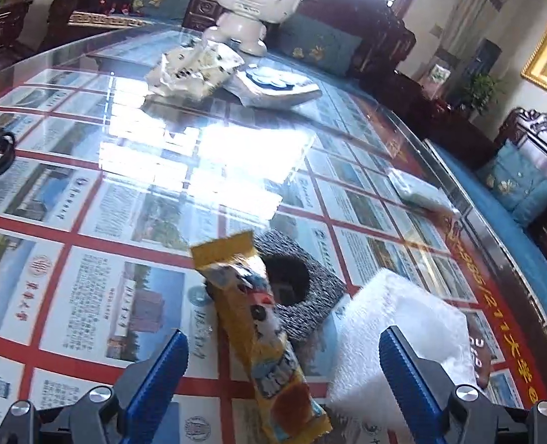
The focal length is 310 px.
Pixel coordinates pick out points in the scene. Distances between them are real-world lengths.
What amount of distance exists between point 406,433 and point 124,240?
0.226 meters

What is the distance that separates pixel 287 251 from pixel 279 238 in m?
0.011

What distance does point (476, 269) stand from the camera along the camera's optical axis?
37.6cm

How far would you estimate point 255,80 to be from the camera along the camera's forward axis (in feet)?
1.553

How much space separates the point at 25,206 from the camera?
6.59 inches

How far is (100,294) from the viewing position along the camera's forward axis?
0.151 metres

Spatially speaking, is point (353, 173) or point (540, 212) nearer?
point (353, 173)

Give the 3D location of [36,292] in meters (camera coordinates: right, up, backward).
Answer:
(-0.134, -0.035, -0.132)

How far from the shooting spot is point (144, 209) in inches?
8.43

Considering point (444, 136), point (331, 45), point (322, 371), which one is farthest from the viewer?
point (331, 45)

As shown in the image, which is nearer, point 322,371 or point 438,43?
point 322,371

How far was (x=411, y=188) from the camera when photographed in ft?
1.412

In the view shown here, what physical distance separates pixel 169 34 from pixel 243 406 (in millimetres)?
958

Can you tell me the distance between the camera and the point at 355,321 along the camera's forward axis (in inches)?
6.61

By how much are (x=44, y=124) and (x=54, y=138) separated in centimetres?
3.7

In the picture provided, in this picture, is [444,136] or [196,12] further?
[444,136]

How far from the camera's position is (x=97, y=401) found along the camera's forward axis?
6.2 cm

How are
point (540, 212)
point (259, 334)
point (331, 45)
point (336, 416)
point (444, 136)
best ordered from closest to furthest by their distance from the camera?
point (259, 334) → point (336, 416) → point (540, 212) → point (444, 136) → point (331, 45)

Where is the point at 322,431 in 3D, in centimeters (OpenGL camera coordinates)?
(2.3, -10.3, -12.5)

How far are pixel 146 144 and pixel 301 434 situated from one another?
274 mm

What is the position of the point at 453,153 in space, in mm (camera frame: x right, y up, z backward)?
(1019, 418, -1517)

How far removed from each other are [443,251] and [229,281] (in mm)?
338

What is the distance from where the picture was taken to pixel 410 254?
1.053 feet
